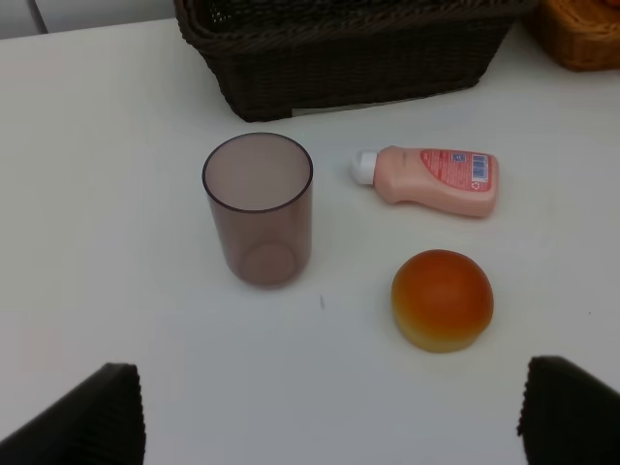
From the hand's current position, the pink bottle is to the right.
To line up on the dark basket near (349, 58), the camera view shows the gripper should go up.
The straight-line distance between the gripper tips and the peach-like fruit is 10.4 inches.
